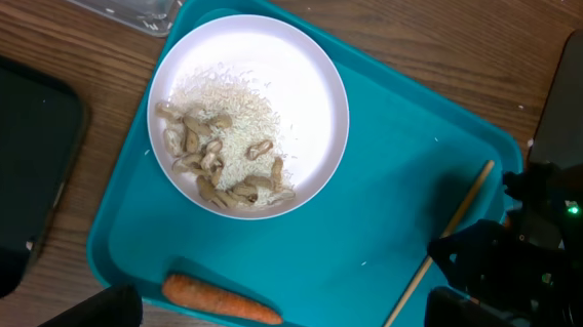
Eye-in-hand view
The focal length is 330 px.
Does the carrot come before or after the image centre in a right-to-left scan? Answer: after
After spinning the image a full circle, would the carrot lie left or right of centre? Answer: left
